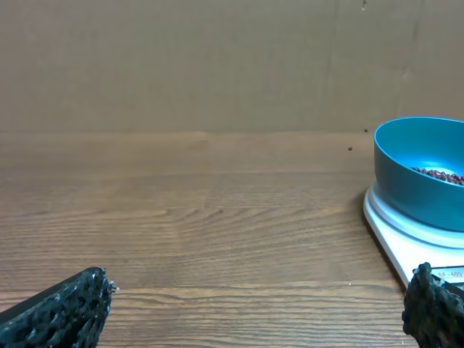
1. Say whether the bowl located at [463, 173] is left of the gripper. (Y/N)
N
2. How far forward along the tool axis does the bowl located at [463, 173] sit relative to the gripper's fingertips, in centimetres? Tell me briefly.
28.1 cm.
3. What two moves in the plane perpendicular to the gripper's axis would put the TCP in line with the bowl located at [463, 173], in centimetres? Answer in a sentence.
You'd move 25.1 cm to the right and 9.8 cm down.
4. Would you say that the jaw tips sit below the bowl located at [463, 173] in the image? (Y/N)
Y.
